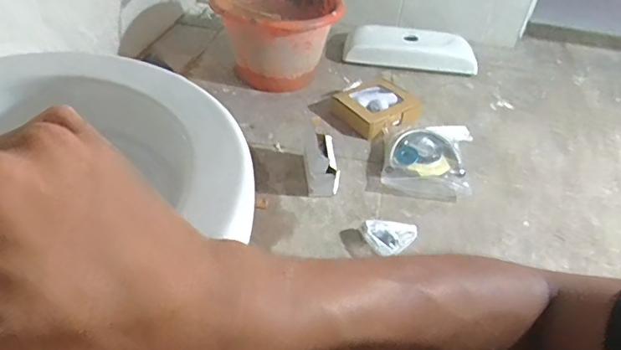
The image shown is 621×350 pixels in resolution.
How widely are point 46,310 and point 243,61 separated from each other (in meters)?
1.00

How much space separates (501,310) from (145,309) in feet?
0.66

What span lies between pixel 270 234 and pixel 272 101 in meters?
0.38

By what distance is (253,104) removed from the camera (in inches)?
41.44

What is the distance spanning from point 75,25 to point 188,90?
0.71 metres

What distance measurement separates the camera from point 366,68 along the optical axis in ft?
3.97

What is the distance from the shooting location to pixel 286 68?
104.5 centimetres

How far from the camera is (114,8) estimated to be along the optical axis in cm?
108.6

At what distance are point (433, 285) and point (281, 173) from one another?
26.20 inches

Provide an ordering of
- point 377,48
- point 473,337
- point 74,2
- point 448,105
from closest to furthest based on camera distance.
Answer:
point 473,337 < point 74,2 < point 448,105 < point 377,48

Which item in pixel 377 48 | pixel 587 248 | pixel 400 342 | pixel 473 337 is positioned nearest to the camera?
pixel 400 342

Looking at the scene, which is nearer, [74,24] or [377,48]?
[74,24]

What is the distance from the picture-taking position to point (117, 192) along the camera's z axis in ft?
0.54

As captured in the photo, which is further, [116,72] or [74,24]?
[74,24]

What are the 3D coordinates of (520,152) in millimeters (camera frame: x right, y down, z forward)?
(457, -48, 1036)

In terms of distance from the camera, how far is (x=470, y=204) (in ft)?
2.81

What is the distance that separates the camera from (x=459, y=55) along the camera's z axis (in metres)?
1.22

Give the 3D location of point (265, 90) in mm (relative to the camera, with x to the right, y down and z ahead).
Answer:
(-106, -200, 1123)

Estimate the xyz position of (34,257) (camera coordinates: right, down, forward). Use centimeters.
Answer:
(-7.8, 2.3, 13.4)

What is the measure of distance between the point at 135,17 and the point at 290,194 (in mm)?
629

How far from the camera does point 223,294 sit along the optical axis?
0.572ft

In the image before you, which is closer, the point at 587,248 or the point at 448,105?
the point at 587,248

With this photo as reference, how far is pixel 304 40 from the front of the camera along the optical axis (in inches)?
40.17
